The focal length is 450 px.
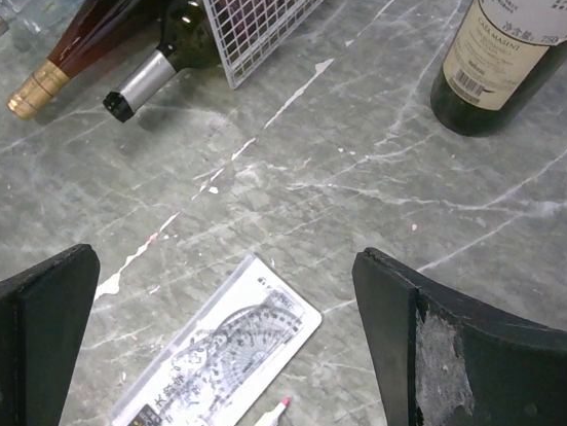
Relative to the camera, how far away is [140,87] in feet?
1.265

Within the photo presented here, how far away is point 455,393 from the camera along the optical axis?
83 millimetres

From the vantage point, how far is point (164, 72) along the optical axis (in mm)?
393

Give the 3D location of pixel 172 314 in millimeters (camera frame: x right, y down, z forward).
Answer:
(-95, 86, 375)

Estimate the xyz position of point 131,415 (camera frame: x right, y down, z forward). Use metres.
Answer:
(-0.121, 0.161, 0.348)

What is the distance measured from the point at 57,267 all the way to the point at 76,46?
1.227ft

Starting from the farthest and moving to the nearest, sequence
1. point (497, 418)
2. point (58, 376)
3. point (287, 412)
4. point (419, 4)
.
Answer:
1. point (419, 4)
2. point (287, 412)
3. point (58, 376)
4. point (497, 418)

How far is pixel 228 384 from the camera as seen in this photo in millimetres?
354

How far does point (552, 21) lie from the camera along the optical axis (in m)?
0.266

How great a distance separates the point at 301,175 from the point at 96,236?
19.7 cm

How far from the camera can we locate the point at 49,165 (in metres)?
0.423

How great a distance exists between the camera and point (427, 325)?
0.094 m

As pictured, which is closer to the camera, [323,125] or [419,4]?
[323,125]

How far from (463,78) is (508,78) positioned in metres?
0.034

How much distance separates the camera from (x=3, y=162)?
42.7 cm

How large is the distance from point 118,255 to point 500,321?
0.360 m

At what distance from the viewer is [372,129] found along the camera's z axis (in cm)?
41.8

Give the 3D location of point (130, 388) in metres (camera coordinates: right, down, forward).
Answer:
(-0.124, 0.142, 0.355)

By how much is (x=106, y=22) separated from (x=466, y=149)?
1.178ft

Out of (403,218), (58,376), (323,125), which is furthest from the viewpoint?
(323,125)

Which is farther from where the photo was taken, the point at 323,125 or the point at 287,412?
the point at 323,125

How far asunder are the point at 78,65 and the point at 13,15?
0.101m
